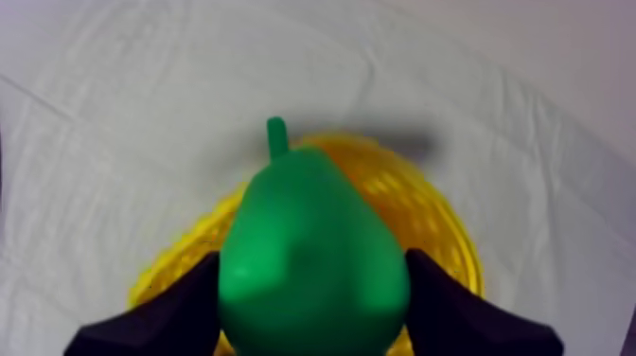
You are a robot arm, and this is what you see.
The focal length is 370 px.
Question: Which has the larger distance to the camera, the yellow basket at (444, 228) or pixel (580, 179)?
Answer: Pixel (580, 179)

Question: How far into the scene is pixel (99, 31), counting from the camera in centimeters?
Answer: 28.8 centimetres

Question: Tell me how far into the scene pixel (190, 79) sits, measured from the camera. [centimeters]
Answer: 29.8 centimetres

Question: From the camera, how far is pixel (430, 62) in centimeters?
Answer: 33.1 centimetres

Question: From where this photo was taken, how far away is pixel (176, 84) in centimeters?
Answer: 29.6 centimetres

